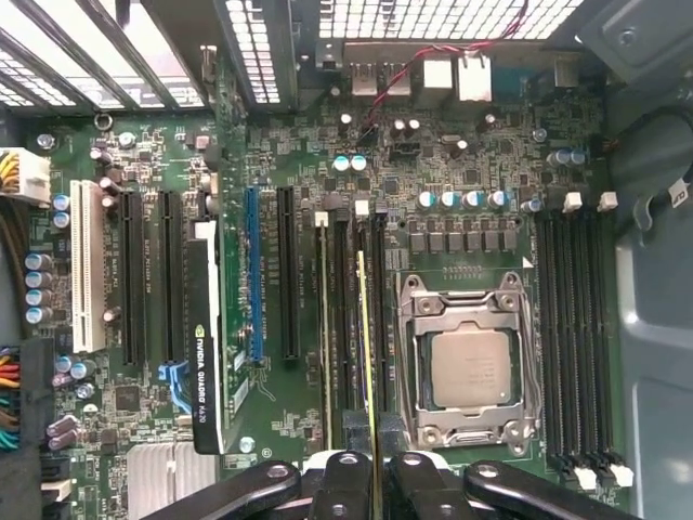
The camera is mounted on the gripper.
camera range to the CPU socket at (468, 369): 23 cm.
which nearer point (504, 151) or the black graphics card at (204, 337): The black graphics card at (204, 337).
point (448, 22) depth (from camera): 19 cm.
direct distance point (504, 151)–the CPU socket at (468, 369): 12 cm.
